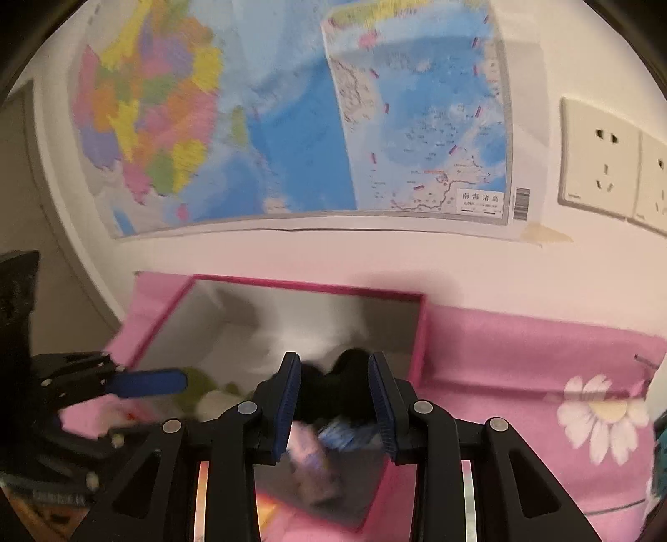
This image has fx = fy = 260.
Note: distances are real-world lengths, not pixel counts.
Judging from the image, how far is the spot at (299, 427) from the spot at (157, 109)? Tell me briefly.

I'd say 40.1 cm.

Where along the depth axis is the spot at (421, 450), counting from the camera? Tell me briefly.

6.4 cm or so.

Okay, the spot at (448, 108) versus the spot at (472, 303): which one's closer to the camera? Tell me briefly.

The spot at (448, 108), by the look of it.

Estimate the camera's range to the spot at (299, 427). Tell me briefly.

Maybe 17.9 cm.

